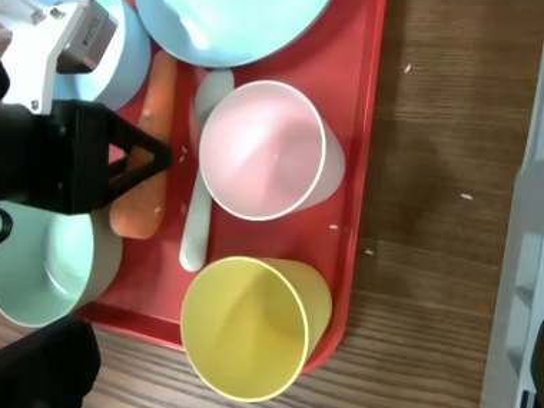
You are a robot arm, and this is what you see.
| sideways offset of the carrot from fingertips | Left 12.4 cm |
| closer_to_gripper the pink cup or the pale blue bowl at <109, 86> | The pink cup |
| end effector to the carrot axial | 21.5 cm |
